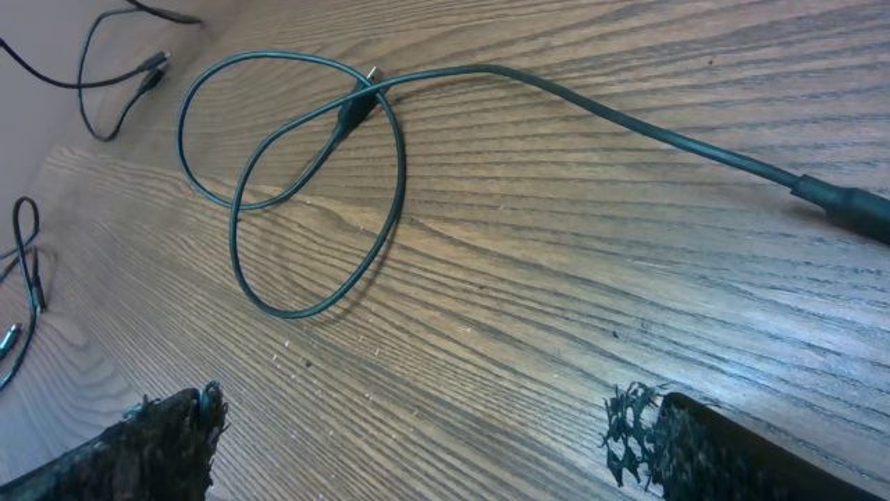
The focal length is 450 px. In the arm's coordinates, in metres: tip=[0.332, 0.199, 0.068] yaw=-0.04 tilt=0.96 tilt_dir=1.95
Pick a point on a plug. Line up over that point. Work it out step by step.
Plug: at (359, 106)
Where the gripper would land: (554, 429)
Error right in the picture ≈ -0.101 m
Error up in the picture ≈ 0.184 m
Picture right, in the arm's axes = (cos(yaw), sin(yaw)) = (cos(-0.04), sin(-0.04)) = (0.999, -0.040)
Picture up, in the arm's axes = (-sin(yaw), cos(yaw)) = (0.040, 0.999)
Move = error right * picture right + error up * picture up = -0.101 * (0.999, -0.040) + 0.184 * (0.040, 0.999) = (-0.094, 0.188) m
Target = tip + move = (0.332, 0.199) + (-0.094, 0.188) = (0.238, 0.387) m
Length of the move = sqrt((-0.094)^2 + 0.188^2) = 0.210 m
Lined up before the move (within 0.02 m)? 0.210 >= 0.02, so no
